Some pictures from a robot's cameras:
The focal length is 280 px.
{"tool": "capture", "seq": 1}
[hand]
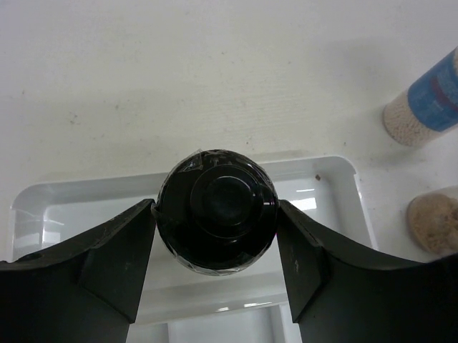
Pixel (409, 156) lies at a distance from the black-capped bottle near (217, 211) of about 27 cm.
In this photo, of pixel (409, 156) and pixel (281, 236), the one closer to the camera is pixel (281, 236).
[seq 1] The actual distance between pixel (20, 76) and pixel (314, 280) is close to 33 cm.
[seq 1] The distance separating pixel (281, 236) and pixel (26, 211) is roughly 19 cm.
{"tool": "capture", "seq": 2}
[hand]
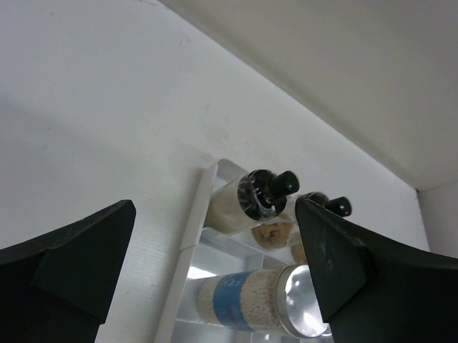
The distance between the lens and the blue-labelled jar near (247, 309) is 25 cm.
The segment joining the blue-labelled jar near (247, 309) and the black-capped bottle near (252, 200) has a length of 11 cm.
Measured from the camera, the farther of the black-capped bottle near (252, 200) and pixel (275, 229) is pixel (275, 229).
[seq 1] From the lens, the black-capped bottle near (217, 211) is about 12 cm away.
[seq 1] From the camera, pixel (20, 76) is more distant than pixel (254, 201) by 15 cm.
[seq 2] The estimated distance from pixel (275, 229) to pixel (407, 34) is 44 cm.
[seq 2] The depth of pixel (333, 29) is 53 cm.
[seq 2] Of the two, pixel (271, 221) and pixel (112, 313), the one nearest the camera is pixel (112, 313).
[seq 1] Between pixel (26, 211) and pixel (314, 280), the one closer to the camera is pixel (314, 280).
